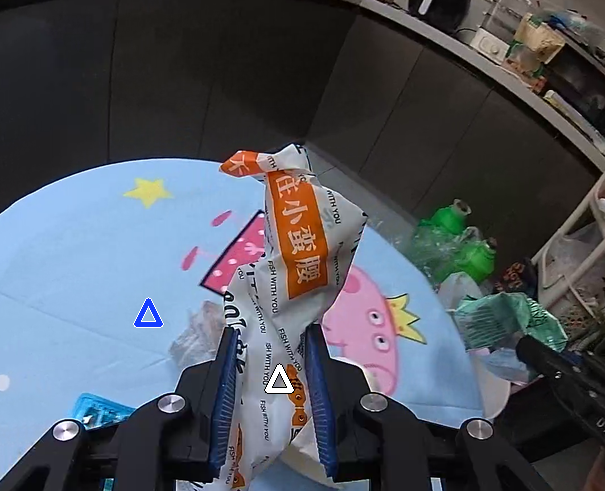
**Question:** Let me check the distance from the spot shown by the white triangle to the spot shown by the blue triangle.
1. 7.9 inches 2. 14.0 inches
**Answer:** 1

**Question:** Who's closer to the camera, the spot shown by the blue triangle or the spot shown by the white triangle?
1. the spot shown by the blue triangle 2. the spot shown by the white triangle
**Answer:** 2

